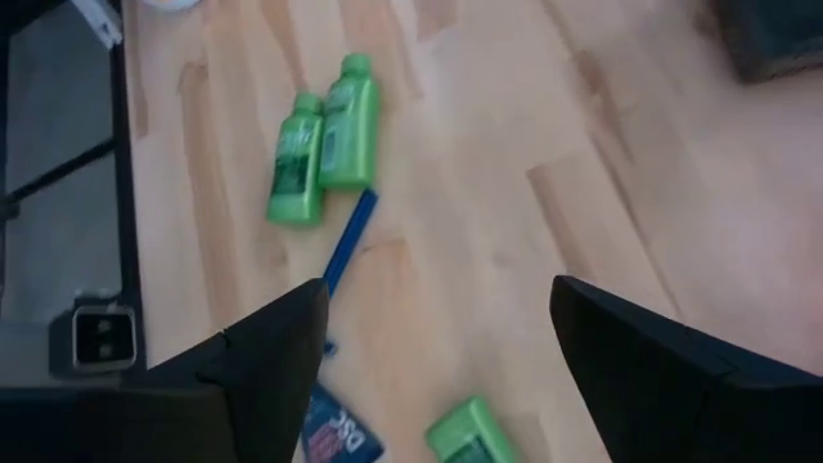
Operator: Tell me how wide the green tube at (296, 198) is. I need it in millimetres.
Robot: 32 millimetres
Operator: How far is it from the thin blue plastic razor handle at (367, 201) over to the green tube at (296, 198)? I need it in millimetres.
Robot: 48 millimetres
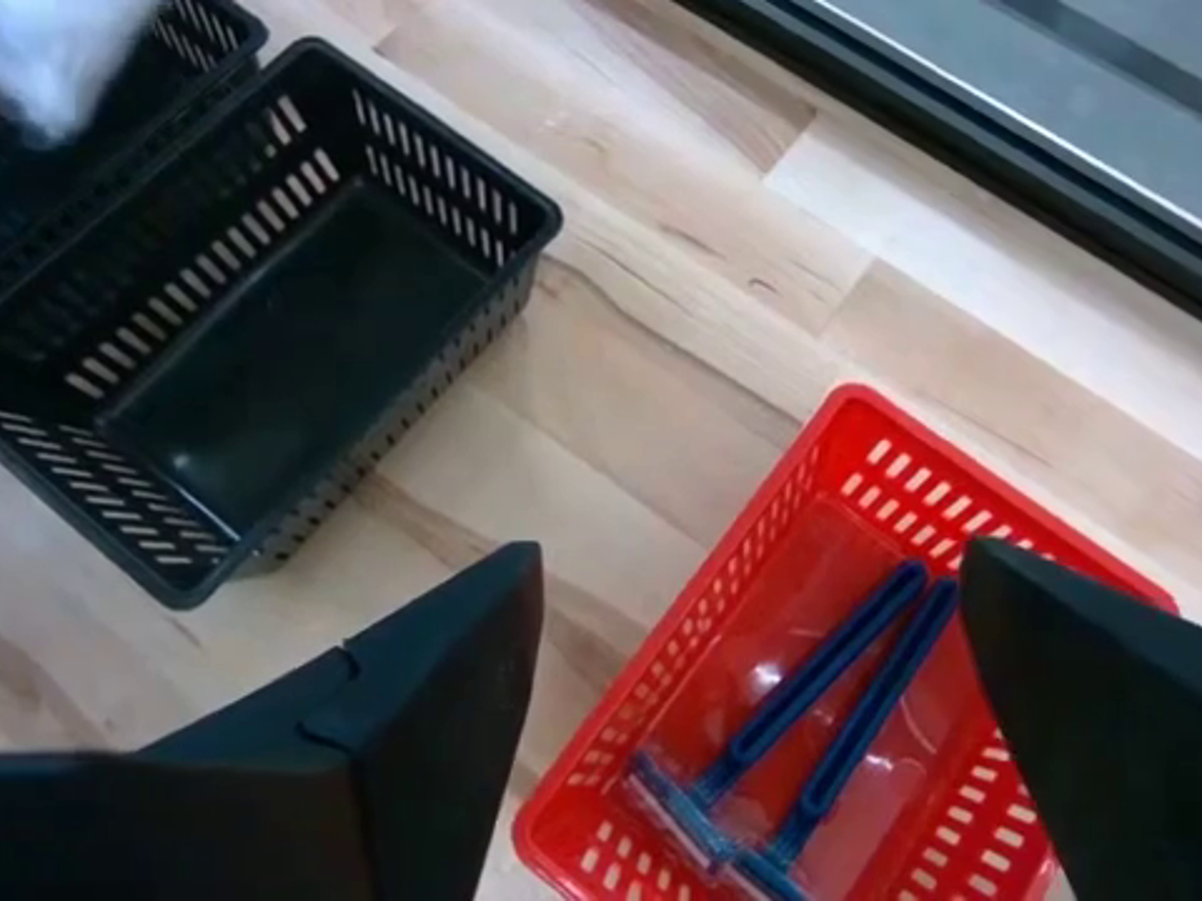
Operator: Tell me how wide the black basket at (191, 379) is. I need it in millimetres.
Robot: 111 millimetres
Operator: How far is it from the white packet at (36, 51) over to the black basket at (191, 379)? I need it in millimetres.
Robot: 107 millimetres
